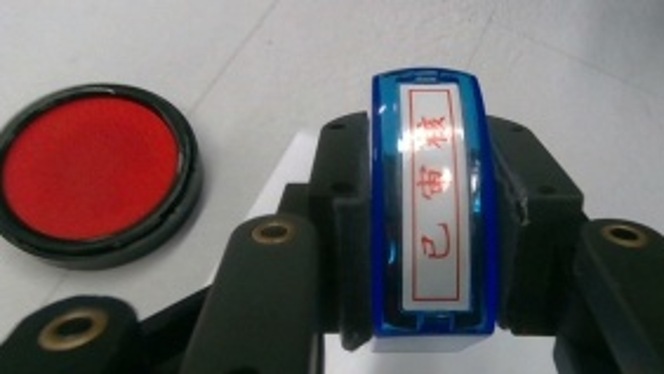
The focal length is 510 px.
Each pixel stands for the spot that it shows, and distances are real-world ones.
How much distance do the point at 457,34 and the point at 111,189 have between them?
16.1cm

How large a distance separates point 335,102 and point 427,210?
0.13 m

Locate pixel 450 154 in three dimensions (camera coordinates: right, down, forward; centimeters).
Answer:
(2.2, -0.6, 9.3)

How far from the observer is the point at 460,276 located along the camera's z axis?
90 mm

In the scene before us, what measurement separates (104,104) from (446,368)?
15.3cm

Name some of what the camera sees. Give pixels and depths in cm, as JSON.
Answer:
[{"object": "stamp", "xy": [434, 212], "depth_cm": 9.0}]

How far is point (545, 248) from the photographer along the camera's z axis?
0.08m

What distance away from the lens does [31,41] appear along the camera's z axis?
222mm

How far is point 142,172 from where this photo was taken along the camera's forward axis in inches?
7.22

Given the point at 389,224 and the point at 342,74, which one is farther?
the point at 342,74

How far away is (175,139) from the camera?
0.19m

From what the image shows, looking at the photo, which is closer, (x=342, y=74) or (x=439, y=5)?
(x=342, y=74)

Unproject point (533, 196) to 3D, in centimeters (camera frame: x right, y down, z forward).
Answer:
(3.3, 0.2, 8.0)

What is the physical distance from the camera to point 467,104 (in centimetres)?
9.7

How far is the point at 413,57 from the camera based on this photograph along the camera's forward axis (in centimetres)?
22.9

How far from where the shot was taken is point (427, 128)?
9.5cm

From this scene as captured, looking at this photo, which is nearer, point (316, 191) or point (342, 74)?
point (316, 191)

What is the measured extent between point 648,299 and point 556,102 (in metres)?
0.18
